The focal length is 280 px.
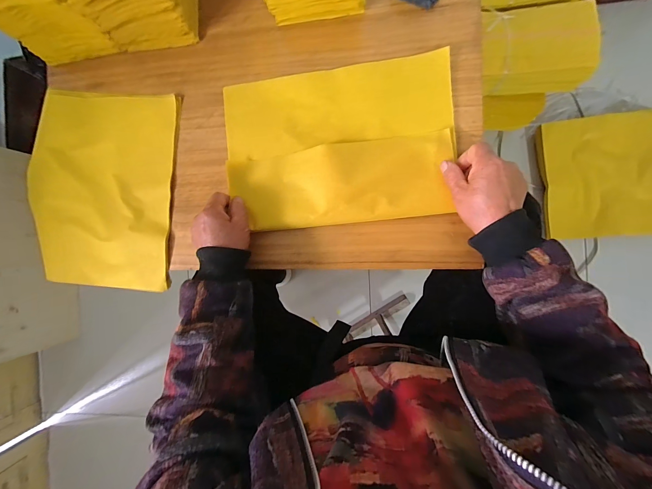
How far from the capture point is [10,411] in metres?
0.838

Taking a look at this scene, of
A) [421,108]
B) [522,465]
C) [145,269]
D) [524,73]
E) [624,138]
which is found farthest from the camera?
[624,138]

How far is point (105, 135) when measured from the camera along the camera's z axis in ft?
1.461

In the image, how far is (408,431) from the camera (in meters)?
0.241

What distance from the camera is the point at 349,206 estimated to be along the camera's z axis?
36.6cm

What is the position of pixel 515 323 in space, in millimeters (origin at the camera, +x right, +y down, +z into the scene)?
(211, 88, 309)

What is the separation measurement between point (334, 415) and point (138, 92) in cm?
52.9

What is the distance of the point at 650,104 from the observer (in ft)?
3.123

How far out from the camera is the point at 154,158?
1.404 ft

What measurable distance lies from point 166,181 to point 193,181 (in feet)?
0.128

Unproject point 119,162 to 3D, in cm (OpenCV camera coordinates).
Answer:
(-32.3, -12.8, 43.6)

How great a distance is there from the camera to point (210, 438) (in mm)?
265

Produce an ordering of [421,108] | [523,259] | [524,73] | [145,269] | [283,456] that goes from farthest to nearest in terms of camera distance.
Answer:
[524,73] > [145,269] > [421,108] > [523,259] > [283,456]

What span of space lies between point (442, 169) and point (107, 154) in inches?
19.87

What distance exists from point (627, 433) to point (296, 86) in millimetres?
484

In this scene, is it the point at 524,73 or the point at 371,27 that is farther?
the point at 524,73

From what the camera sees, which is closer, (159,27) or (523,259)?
(523,259)

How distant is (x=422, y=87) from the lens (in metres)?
0.368

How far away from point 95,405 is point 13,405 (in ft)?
0.667

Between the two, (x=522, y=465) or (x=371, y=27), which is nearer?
(x=522, y=465)

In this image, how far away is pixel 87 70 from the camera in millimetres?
450

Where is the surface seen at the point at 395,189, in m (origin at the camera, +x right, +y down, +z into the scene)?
(0.091, -0.072, 0.365)

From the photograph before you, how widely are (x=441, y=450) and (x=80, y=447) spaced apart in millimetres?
1269
